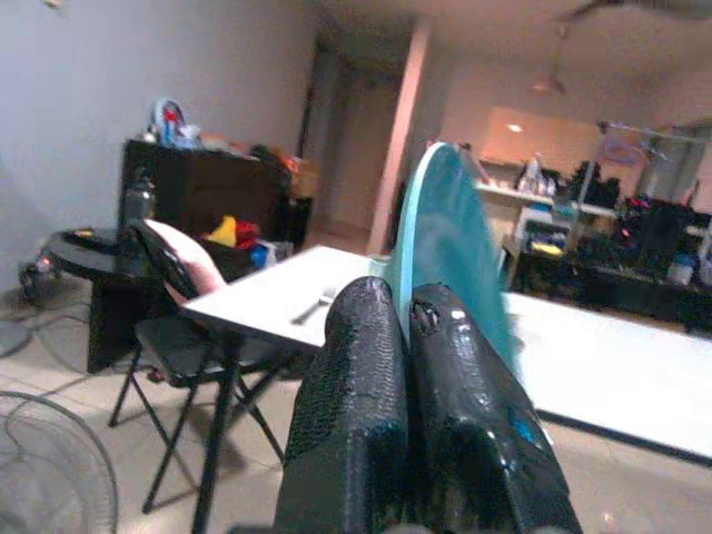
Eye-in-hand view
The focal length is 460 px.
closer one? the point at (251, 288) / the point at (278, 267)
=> The point at (251, 288).
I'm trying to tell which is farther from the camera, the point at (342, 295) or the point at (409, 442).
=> The point at (342, 295).
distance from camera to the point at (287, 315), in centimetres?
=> 76.3 centimetres.
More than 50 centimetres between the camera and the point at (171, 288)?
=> Yes.
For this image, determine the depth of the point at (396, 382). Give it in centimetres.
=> 6.6 centimetres.
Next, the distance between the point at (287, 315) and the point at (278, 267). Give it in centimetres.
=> 24.7 centimetres.
